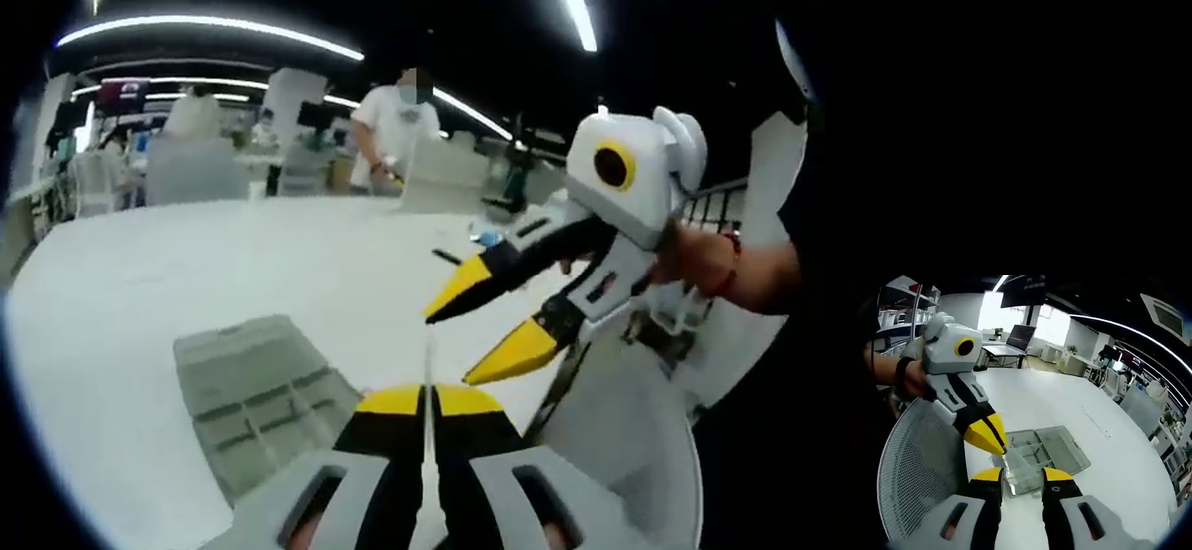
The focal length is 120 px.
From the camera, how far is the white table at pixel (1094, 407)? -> 66.6 cm.
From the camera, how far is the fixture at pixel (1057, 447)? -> 32.8 cm.
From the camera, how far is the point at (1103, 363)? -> 314.0 cm.
